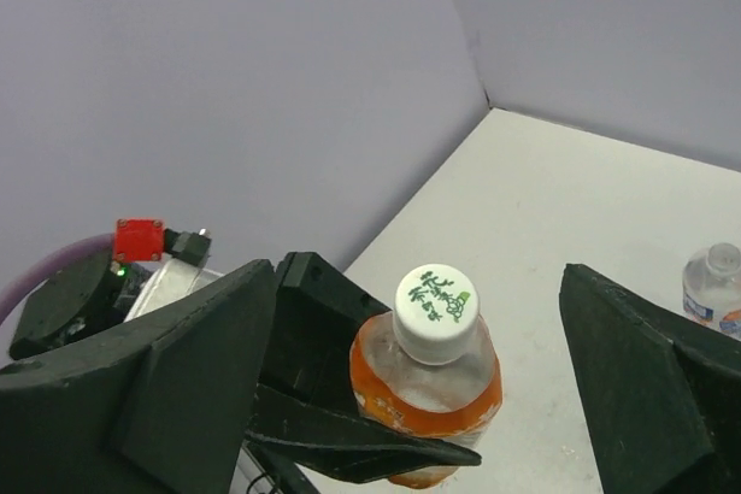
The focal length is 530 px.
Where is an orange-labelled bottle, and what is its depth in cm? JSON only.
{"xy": [424, 368], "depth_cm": 19.4}
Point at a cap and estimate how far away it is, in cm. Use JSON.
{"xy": [435, 295], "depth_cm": 18.1}
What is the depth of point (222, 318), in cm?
10.9
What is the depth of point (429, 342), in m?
0.176
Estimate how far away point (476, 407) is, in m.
0.209
